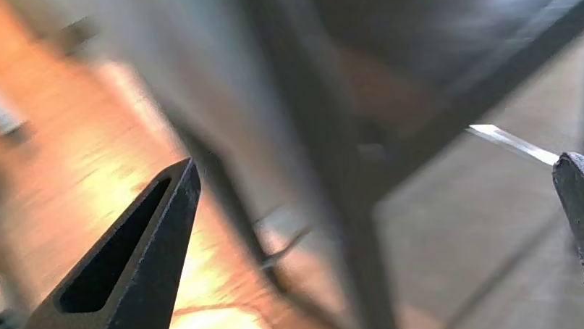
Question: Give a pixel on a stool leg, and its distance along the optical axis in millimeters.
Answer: <350, 212>, 273 mm

